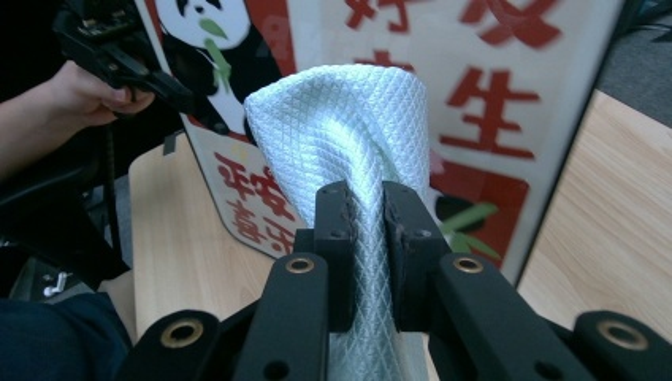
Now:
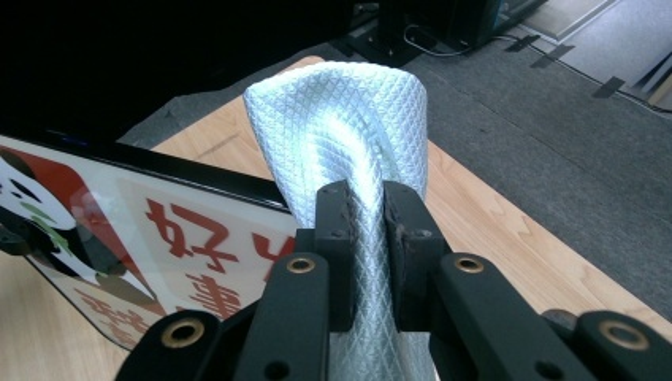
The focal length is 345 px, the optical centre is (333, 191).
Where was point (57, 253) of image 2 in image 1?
[215, 97]
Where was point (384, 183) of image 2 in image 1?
moved
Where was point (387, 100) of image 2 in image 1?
moved
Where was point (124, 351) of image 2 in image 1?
[239, 247]
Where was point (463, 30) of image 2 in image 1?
hidden
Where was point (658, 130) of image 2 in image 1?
out of view
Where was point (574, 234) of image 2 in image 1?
out of view
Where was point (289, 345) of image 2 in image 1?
on the gripper
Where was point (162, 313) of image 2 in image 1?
hidden
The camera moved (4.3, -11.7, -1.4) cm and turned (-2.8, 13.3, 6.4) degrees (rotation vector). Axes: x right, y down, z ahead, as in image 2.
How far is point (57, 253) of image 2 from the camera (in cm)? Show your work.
Match in image 1: (215, 97)
Lens distortion: small
With the camera's turn undone = (215, 97) rotated by (2.8, -13.3, -6.4) degrees = (101, 86)
Shift in y = 86 − 253 = -167 px
Pixels from centre = 86 − 191 = -105 px
Depth = (focal length × move down − pixels from centre × move ahead) / shift = (345 × (-11.7) − (-105) × (-1.4)) / (-167) = (-4036.5 − 147) / (-167) = -4183.5 / (-167) = 25.1 cm
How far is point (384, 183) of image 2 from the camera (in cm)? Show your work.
Match in image 1: it moved, so can't triangulate
Depth ≈ 9.9 cm
